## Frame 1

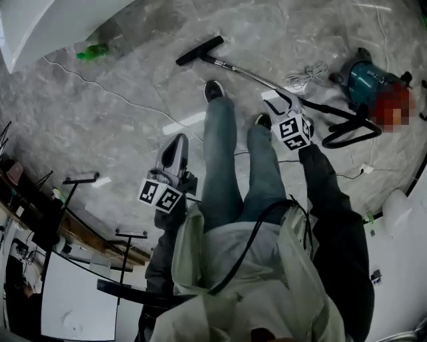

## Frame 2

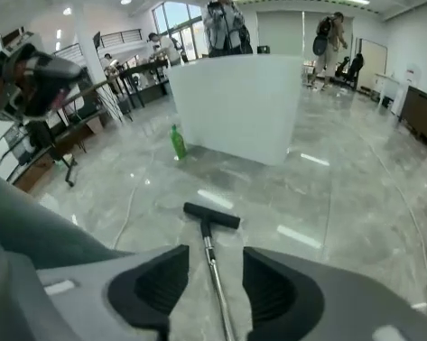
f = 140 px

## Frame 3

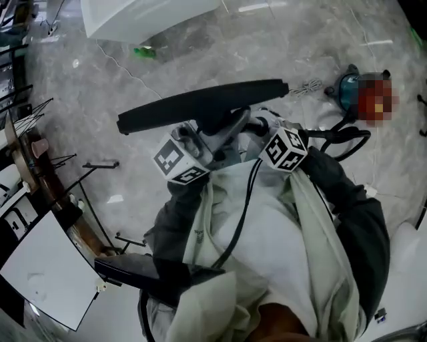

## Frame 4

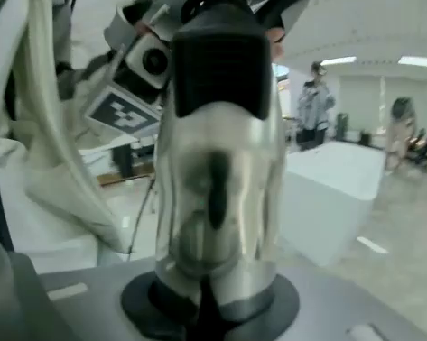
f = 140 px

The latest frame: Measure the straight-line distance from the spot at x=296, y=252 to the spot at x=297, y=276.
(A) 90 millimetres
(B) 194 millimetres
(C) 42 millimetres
B
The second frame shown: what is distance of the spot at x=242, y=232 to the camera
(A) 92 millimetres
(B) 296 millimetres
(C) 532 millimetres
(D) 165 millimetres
C
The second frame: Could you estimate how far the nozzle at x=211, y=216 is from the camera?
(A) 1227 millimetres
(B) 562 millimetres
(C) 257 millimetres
B
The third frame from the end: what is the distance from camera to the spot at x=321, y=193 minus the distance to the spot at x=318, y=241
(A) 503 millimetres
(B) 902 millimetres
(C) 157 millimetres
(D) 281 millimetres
C
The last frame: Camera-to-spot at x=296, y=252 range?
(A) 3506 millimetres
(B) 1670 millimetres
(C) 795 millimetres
C
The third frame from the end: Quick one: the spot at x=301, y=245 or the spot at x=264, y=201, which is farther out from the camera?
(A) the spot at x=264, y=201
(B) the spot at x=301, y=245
A
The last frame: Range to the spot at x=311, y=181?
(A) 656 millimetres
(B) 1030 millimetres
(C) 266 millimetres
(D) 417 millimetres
A
